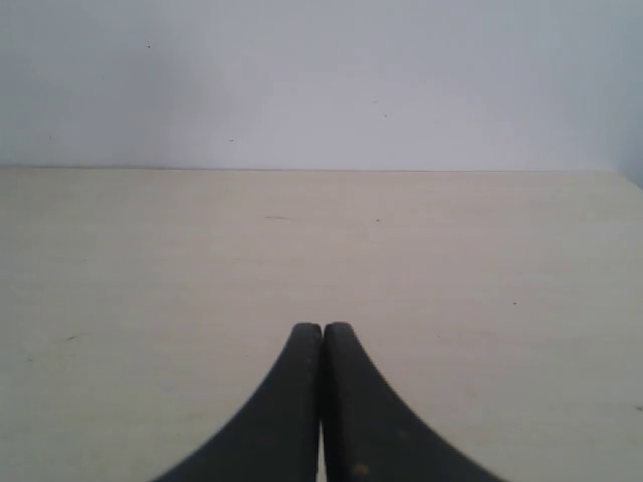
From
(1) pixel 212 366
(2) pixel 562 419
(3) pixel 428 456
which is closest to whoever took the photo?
(3) pixel 428 456

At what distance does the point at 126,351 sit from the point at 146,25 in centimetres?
40.7

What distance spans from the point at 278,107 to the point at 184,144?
14.5 cm

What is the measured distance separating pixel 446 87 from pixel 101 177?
47.6 centimetres

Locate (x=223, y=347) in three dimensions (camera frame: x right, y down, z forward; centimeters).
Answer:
(-7.7, 10.1, 39.9)

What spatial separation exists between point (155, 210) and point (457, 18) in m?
0.43

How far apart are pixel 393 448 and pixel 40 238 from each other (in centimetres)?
56.7

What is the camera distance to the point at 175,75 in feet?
2.10

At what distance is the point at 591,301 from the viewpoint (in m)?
0.45

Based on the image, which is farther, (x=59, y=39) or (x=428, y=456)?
(x=59, y=39)

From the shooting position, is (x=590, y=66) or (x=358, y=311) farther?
(x=590, y=66)

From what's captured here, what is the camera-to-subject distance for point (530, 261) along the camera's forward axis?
506 millimetres

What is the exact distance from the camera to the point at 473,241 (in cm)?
54.1

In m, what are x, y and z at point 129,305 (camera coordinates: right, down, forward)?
(-0.170, 0.075, 0.445)

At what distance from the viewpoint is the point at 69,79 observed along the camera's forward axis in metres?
0.65

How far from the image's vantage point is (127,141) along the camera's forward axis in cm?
69.2

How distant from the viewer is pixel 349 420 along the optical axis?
77 millimetres

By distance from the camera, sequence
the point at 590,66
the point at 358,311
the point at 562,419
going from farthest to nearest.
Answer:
the point at 590,66
the point at 358,311
the point at 562,419

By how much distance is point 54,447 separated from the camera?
0.32 metres

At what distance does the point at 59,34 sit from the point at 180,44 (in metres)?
0.15

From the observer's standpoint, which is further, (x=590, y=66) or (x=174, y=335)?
(x=590, y=66)

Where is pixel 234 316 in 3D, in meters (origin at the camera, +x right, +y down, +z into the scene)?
(-0.074, 0.083, 0.433)

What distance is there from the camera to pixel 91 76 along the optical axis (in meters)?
0.65
